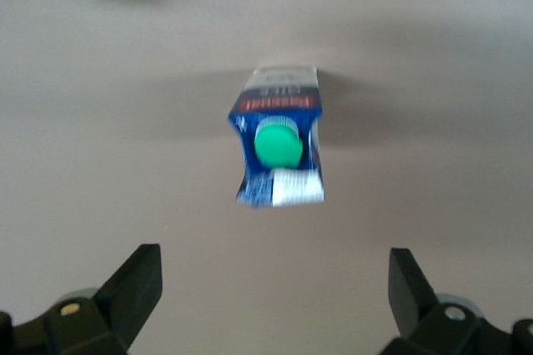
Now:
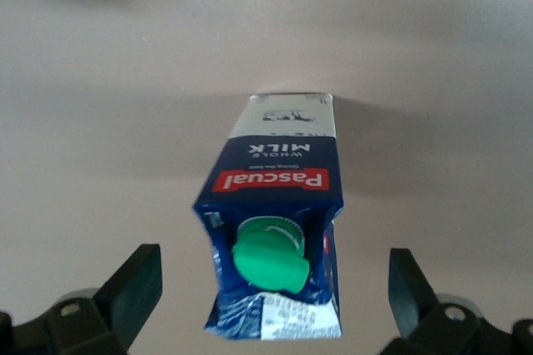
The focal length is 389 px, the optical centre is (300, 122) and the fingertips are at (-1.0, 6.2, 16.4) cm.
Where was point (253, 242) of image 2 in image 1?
[267, 135]
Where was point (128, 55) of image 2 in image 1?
[159, 42]
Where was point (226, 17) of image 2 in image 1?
[234, 10]
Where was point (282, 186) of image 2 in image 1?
[283, 106]
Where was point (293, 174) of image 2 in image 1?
[290, 102]
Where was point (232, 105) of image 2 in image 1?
[239, 78]
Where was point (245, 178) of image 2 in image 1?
[259, 103]
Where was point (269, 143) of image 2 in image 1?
[272, 88]
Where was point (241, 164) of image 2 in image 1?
[255, 97]
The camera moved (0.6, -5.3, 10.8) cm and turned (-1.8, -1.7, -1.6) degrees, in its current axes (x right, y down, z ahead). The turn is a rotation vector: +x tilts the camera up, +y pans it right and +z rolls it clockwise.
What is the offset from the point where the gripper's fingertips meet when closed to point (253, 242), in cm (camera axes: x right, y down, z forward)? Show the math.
In image 1: (267, 135)
Lens distortion: small
Corrected for the turn = (267, 135) rotated by (1.8, 1.7, 1.6) degrees = (278, 122)
Shift in y = 122 - 242 = -120 px
Pixels from centre = 122 - 122 = 0 px
Depth = (focal length * move down - pixels from centre * move ahead) / shift = (389 * (-5.3) - 0 * 10.8) / (-120) = (-2061.7 - 0) / (-120) = -2061.7 / (-120) = 17.2 cm
Right of the camera = (x - centre x) * depth / focal length = (253 - 300) * 17.2 / 389 = -2.1 cm
Down from the camera = (y - centre y) * depth / focal length = (242 - 122) * 17.2 / 389 = 5.3 cm
Offset = (right, down, depth) - fingertips = (-2.1, 5.3, 17.2) - (-1.0, 6.2, 16.4) = (-1.1, -0.9, 0.8) cm
Between the fingers? maybe
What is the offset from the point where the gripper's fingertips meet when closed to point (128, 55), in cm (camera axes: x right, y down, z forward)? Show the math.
In image 1: (159, 42)
Lens distortion: small
Corrected for the turn = (159, 42) rotated by (1.8, 1.7, 1.6) degrees = (173, 26)
Shift in x = 173 - 128 = 45 px
Pixels from centre = 173 - 300 = -127 px
Depth = (focal length * move right - pixels from centre * move ahead) / shift = (389 * 0.6 - (-127) * 10.8) / 45 = (233.4 - (-1371.6)) / 45 = 1605 / 45 = 35.7 cm
Right of the camera = (x - centre x) * depth / focal length = (128 - 300) * 35.7 / 389 = -15.8 cm
Down from the camera = (y - centre y) * depth / focal length = (55 - 122) * 35.7 / 389 = -6.1 cm
Offset = (right, down, depth) - fingertips = (-15.8, -6.1, 35.7) - (-1.0, 6.2, 16.4) = (-14.8, -12.3, 19.3) cm
Between the fingers? no
